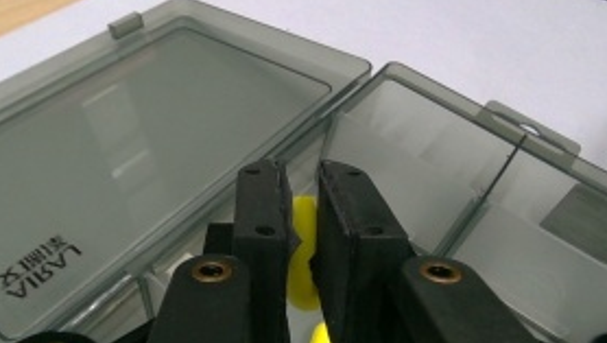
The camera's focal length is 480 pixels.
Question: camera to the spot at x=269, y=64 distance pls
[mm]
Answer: 268mm.

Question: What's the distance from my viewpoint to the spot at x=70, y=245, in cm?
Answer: 17.6cm.

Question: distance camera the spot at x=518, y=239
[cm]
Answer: 16.9cm.

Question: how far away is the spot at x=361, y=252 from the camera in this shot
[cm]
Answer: 7.7cm.

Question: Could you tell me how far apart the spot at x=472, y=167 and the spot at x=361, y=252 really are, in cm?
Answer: 15.4cm.

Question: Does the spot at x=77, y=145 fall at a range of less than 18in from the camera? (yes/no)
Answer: Yes.

